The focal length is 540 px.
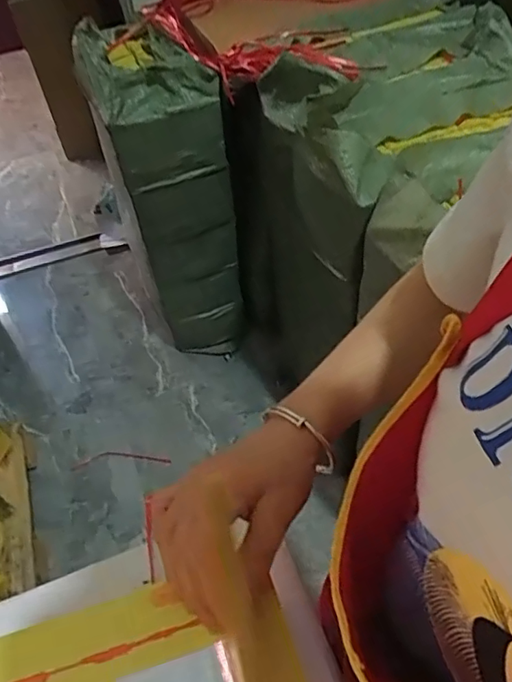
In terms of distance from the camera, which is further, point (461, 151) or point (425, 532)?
point (461, 151)

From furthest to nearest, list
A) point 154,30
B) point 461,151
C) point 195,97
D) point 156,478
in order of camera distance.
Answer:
1. point 156,478
2. point 154,30
3. point 195,97
4. point 461,151

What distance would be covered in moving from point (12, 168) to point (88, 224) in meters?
0.498

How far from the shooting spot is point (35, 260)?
7.184 ft

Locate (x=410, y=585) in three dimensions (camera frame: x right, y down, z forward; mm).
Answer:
(63, 100, 221)

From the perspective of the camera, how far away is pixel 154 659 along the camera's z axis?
291 mm

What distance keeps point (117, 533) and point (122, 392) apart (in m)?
0.461

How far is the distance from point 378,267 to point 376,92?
46.2 centimetres

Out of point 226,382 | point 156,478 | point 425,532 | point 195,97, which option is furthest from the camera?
point 226,382

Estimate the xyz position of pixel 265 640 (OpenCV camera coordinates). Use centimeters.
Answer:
(0.5, 15.1, 27.4)

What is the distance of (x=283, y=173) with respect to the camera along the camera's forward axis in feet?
4.768

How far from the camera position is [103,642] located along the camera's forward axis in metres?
0.298

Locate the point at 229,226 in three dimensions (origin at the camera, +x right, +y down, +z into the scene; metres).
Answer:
(-0.071, -0.307, 1.463)

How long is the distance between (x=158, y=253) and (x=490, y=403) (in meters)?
1.305

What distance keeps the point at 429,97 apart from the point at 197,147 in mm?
502

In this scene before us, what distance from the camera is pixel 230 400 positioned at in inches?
64.69

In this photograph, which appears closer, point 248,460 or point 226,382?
point 248,460

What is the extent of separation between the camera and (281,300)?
5.808ft

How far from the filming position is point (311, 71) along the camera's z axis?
3.429ft

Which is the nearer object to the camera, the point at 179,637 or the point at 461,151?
the point at 179,637

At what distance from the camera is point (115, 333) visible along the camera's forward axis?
1885 millimetres

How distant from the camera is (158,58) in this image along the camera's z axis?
1.132 metres

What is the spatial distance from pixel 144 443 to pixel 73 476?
0.210 meters
